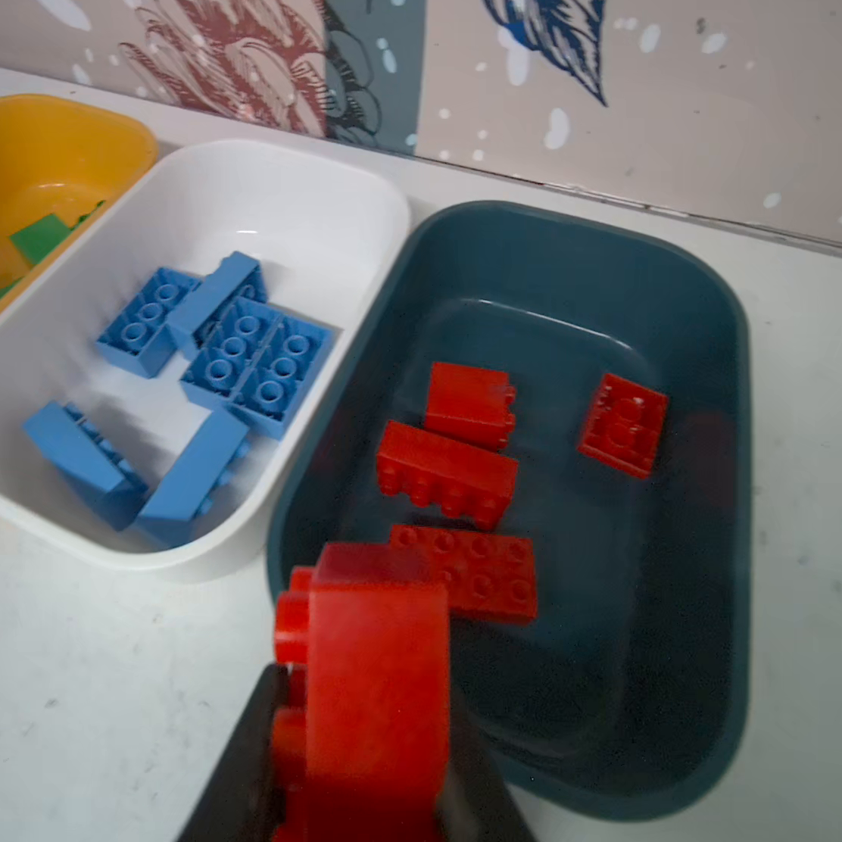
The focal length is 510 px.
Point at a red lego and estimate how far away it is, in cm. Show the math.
Location: (435, 468)
Opposite edges: (377, 455), (511, 498)
Apparent size = sqrt((511 - 377)^2 + (498 - 455)^2) = 141 px
Real size ≈ 6.2 cm
Depth = focal length * real size / apparent size = 510 * 6.2 / 141 = 22.4 cm
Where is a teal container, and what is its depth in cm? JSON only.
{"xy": [607, 695], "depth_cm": 21.0}
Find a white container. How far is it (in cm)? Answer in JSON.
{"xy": [304, 212], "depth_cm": 34.0}
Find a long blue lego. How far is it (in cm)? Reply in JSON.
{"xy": [102, 477], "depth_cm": 23.6}
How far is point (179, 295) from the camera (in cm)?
31.3
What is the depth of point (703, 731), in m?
0.159
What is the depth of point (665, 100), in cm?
36.2
